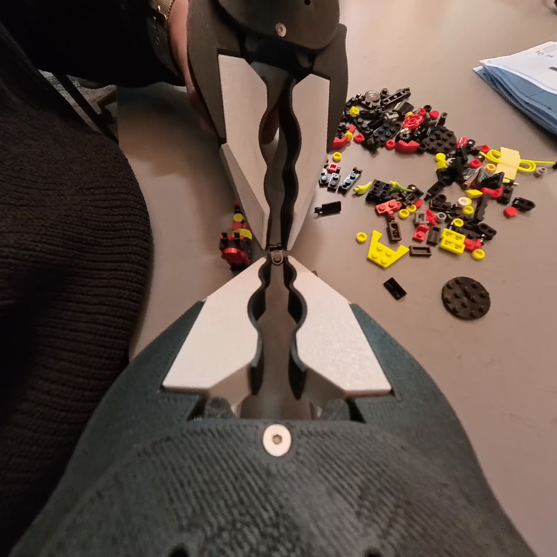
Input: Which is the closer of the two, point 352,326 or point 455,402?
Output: point 352,326
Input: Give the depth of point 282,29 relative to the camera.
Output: ~12.2 cm
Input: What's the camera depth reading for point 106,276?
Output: ~16.5 cm
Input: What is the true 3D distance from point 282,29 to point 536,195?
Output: ~23.9 cm
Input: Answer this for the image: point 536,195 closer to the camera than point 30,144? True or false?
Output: false
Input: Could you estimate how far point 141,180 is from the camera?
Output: ~22.1 cm
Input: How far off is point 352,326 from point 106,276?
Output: ~16.9 cm
